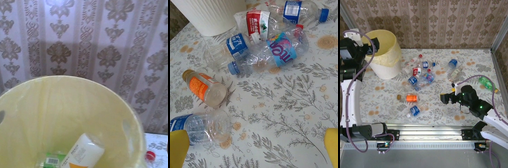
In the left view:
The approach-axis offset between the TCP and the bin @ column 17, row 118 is 23.9 centimeters.
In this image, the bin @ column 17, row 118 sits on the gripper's left.
